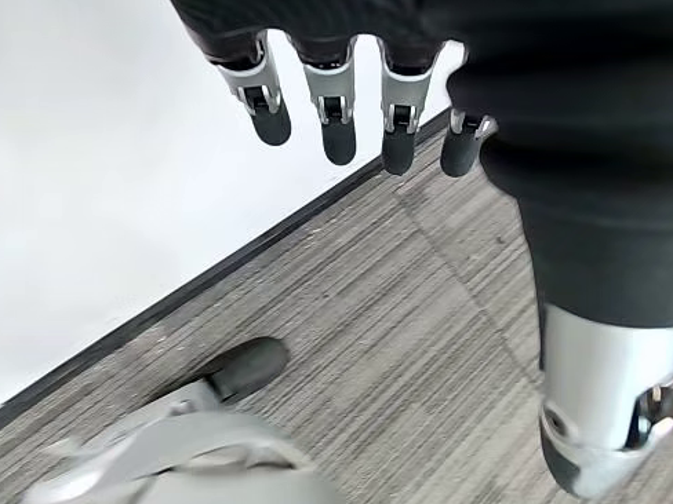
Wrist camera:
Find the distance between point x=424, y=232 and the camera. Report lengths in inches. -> 27.1 inches.
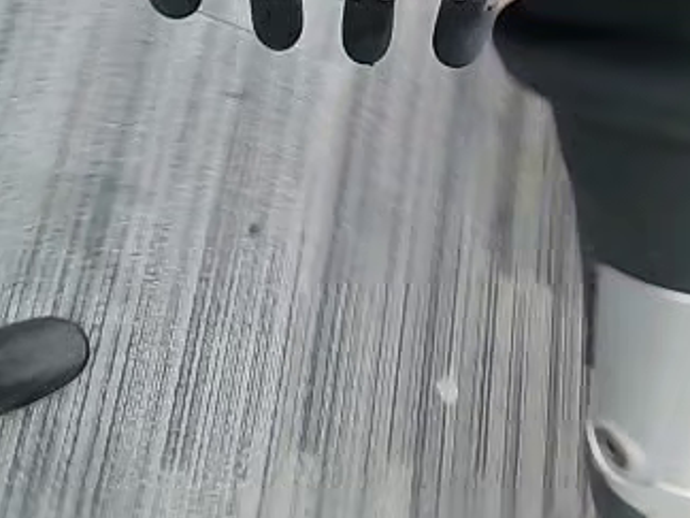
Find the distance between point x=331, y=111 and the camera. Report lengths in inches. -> 27.9 inches.
